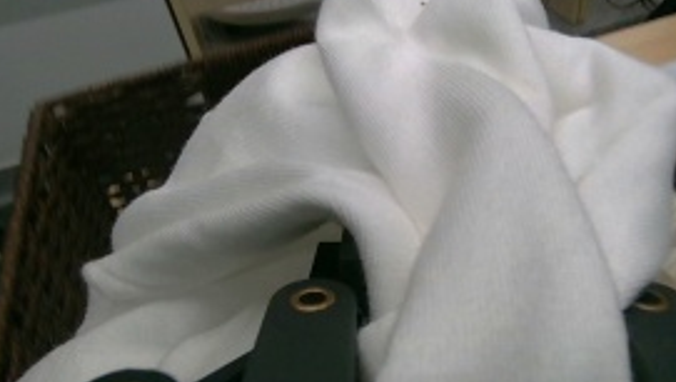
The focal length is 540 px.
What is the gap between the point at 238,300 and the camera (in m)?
0.11

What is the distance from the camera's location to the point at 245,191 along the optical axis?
10.2 centimetres

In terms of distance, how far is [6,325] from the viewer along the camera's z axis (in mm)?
193

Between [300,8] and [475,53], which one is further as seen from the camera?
[300,8]

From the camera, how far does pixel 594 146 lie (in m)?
0.09

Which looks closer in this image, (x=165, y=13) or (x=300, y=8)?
(x=165, y=13)

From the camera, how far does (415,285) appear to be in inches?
2.80

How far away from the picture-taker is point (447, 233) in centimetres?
7.3

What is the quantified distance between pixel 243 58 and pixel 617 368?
0.936 ft

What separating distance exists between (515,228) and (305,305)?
31 mm

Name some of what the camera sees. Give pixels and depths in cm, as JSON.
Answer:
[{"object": "cloth", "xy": [460, 156], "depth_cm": 8.5}]

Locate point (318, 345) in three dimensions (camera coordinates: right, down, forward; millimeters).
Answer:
(-2, 19, 67)

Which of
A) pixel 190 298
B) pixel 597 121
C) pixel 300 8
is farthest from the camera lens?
pixel 300 8

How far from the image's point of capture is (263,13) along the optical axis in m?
1.74

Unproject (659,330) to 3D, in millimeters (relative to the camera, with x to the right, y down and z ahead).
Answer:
(42, 18, 67)

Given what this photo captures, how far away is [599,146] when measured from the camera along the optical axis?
0.09 m

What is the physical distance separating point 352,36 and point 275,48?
8.61 inches

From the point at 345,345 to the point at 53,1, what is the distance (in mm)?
1375
